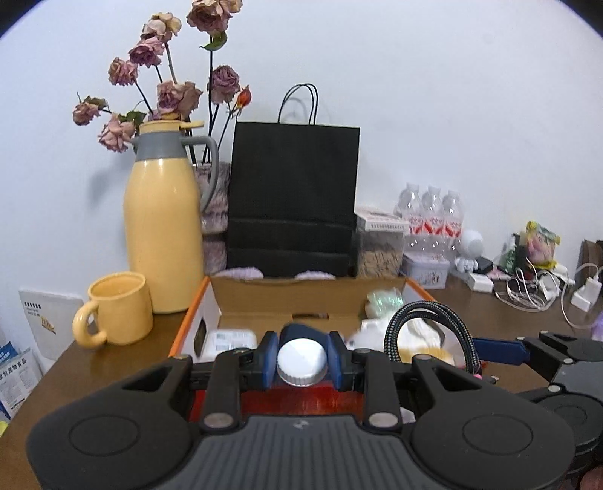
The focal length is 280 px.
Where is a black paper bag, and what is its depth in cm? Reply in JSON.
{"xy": [294, 196], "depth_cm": 54.2}
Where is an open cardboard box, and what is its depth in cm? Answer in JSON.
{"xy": [241, 297], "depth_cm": 42.8}
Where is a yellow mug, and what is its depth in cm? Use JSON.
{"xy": [116, 308], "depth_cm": 31.6}
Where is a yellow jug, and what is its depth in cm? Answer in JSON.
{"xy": [162, 225], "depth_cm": 38.5}
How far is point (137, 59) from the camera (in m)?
0.31
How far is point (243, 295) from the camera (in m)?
0.43
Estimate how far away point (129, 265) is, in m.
0.41
